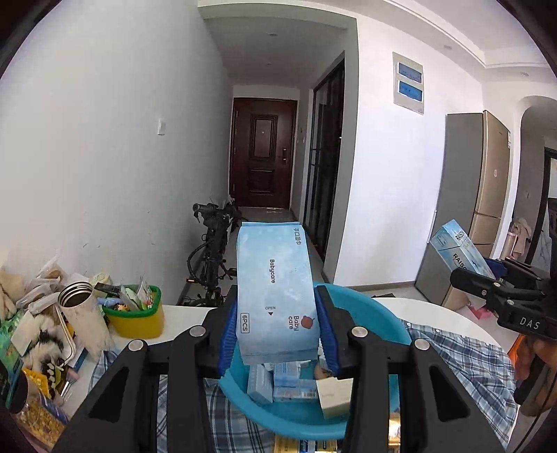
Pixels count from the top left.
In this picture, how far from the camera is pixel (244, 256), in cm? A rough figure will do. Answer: It's 12 cm away.
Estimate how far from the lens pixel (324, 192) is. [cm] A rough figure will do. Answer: Maybe 251 cm.
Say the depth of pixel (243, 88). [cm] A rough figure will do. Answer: About 338 cm.
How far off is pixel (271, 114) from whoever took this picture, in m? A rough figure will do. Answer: 3.63 m or so.
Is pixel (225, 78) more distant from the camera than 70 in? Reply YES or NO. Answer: YES
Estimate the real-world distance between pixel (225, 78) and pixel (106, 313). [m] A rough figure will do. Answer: Roughly 3.32 m.
